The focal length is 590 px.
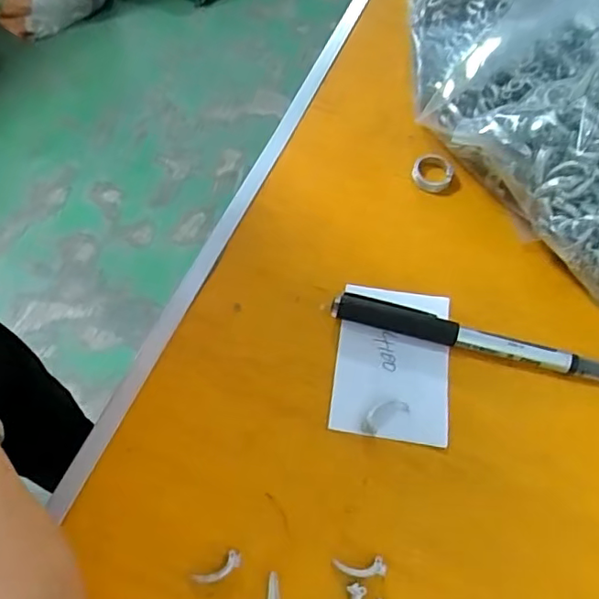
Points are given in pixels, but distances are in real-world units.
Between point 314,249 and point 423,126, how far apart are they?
90mm

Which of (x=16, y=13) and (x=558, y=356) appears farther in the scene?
(x=16, y=13)

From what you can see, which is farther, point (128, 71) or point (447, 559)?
point (128, 71)

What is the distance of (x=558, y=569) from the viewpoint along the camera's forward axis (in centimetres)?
23.6

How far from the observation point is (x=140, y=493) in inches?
9.75

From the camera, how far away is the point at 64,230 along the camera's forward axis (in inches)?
45.63

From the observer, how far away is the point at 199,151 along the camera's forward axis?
1.241 m

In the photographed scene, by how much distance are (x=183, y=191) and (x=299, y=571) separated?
1026 millimetres

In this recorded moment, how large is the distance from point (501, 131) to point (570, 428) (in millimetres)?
139

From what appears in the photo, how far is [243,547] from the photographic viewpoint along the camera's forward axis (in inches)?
9.46

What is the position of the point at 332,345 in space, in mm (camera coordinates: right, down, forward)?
(16, 22, 278)

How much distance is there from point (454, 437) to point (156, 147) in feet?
3.781

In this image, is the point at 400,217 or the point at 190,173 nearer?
the point at 400,217

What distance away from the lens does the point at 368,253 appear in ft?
0.983

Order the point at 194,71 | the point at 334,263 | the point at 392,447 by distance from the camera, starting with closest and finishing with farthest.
the point at 392,447 → the point at 334,263 → the point at 194,71

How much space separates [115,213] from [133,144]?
206 mm

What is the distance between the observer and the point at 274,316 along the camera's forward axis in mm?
286

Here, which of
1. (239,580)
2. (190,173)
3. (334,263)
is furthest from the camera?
(190,173)

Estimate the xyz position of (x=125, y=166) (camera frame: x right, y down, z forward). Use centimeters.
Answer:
(-36.2, -27.8, 123.8)

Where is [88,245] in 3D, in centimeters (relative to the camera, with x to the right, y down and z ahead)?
(-40.5, -10.5, 113.7)

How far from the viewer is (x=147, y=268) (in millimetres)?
1098

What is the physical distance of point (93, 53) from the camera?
1510mm

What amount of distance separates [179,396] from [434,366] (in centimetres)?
11.7
